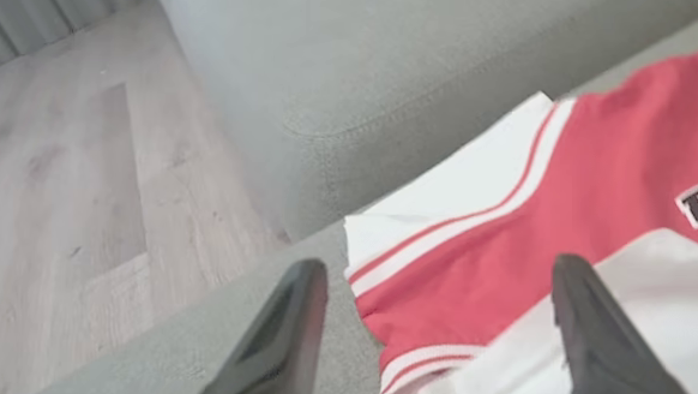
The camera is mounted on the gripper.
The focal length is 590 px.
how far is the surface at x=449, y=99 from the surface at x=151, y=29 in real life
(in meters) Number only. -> 2.53
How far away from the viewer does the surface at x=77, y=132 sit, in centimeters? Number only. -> 192
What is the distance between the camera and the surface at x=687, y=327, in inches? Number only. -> 7
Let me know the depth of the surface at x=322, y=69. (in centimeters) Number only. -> 60
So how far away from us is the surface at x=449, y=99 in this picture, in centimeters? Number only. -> 52
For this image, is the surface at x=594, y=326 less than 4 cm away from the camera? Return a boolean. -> false
